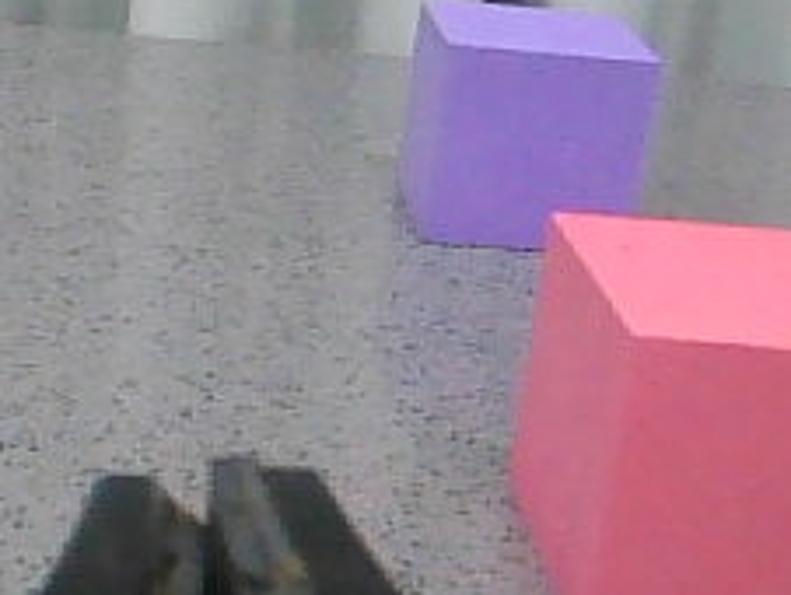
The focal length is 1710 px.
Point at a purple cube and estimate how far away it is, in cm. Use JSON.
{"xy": [533, 99], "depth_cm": 48.3}
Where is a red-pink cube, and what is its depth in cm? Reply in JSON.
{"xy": [743, 404], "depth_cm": 28.9}
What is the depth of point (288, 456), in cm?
36.3
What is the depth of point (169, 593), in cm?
10.2
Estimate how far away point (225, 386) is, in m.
0.392
